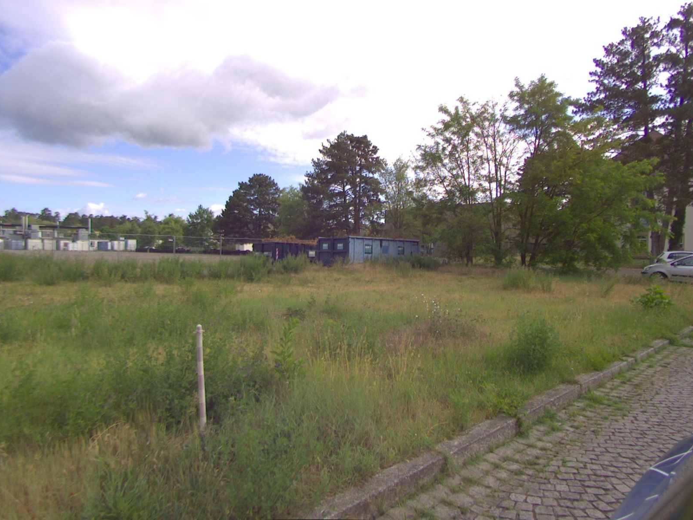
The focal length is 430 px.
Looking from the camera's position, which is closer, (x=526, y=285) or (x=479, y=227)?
(x=526, y=285)

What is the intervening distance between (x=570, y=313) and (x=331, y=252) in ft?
51.6

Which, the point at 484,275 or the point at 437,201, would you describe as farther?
the point at 437,201

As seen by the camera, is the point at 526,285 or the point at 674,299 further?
the point at 526,285

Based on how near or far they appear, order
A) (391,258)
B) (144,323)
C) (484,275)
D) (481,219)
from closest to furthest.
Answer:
(144,323) → (484,275) → (391,258) → (481,219)

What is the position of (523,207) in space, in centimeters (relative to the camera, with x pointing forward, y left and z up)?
(2342, -932, 268)

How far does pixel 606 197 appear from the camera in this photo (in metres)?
21.7

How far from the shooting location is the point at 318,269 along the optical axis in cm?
1955

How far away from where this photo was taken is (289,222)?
76649 millimetres

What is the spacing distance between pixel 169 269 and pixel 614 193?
19082 millimetres

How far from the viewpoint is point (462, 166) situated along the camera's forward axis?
2457 centimetres

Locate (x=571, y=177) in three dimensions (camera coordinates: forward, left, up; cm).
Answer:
(2155, -1085, 386)

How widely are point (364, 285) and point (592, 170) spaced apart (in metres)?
13.1

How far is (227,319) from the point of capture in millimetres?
7496

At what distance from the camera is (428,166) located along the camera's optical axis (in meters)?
25.7

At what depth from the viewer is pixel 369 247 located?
2407 centimetres

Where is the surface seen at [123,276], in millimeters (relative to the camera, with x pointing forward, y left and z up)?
(13482, 7229, -502)

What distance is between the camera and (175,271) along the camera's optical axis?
1391 cm

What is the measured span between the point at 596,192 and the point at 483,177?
5.12 meters

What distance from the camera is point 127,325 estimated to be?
21.3 feet

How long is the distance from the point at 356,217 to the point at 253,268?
152ft

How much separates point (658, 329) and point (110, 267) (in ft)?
46.7

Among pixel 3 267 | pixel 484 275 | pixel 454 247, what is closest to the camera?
pixel 3 267
